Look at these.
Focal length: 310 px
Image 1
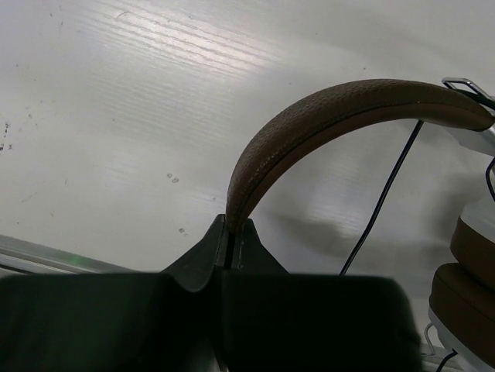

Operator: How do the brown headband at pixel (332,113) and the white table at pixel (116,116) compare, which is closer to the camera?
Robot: The brown headband.
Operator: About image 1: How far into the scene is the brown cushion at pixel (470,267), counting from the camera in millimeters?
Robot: 159 mm.
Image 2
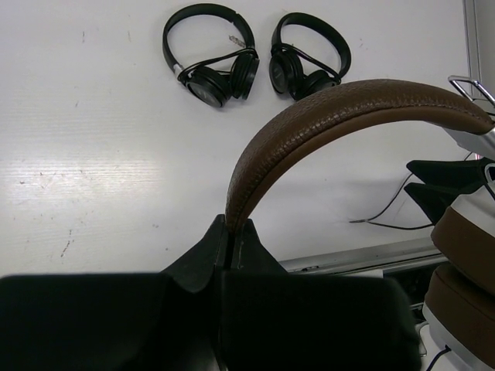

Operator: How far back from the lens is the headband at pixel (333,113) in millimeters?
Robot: 105 mm.
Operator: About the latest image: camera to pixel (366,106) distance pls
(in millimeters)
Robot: 103 mm.
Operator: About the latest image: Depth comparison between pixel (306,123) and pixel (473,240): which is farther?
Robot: Pixel (473,240).
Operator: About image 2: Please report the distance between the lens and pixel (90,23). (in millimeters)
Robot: 449 mm.
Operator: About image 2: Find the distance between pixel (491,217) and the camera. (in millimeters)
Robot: 156 mm.
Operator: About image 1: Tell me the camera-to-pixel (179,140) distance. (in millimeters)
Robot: 205 mm.
